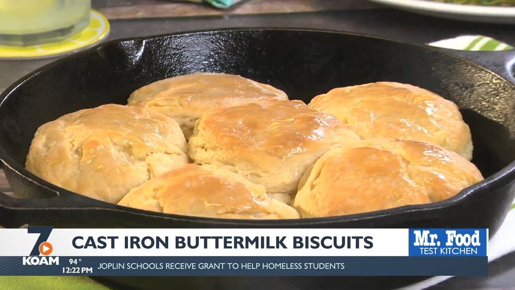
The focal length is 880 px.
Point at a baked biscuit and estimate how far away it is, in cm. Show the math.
Pixel: (382, 177)
Endpoints: (299, 188), (474, 166)
Size in pixels = sqrt((474 - 299)^2 + (188 - 166)^2) = 176 px
True size: about 8.3 cm
Depth = focal length * true size / size in pixels = 880 * 8.3 / 176 = 41.5 cm
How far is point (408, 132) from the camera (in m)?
0.469
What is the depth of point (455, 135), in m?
0.474
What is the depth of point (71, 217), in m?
0.362
